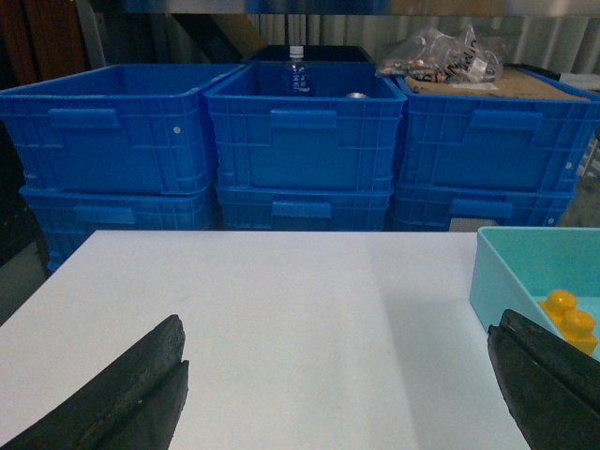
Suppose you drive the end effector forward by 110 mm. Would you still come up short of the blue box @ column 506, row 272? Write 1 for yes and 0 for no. 1
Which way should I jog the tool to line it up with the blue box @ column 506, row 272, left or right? right
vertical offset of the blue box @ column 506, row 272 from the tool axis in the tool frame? down: 151 mm
